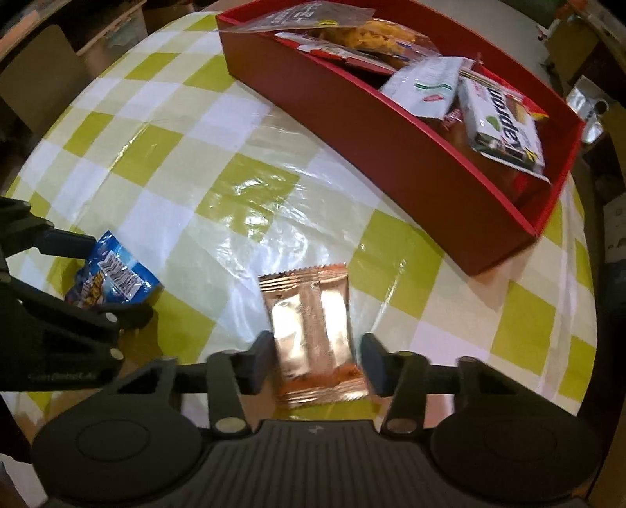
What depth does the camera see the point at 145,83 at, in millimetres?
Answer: about 228 millimetres
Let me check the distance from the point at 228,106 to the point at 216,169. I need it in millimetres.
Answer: about 70 millimetres
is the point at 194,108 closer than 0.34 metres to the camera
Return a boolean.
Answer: true
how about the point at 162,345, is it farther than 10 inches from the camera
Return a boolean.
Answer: false
